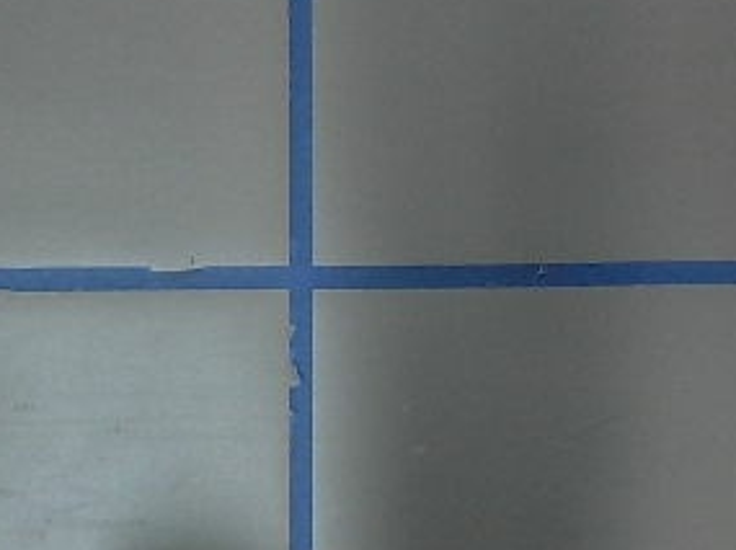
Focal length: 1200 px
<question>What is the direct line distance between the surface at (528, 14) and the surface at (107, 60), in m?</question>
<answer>0.177 m.</answer>
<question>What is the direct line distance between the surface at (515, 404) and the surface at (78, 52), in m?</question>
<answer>0.237 m.</answer>
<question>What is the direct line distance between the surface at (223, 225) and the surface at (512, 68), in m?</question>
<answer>0.138 m.</answer>
